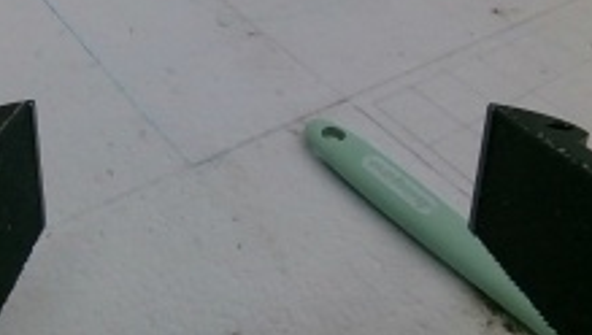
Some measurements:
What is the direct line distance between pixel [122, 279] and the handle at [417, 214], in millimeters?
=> I get 80 mm.
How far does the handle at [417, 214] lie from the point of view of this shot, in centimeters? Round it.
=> It's about 17 cm away.
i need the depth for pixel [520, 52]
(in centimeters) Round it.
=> It's roughly 25 cm from the lens.
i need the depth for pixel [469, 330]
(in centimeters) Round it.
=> 15 cm or so.
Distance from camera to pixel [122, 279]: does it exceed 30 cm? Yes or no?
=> no
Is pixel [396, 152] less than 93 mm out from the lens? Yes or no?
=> no
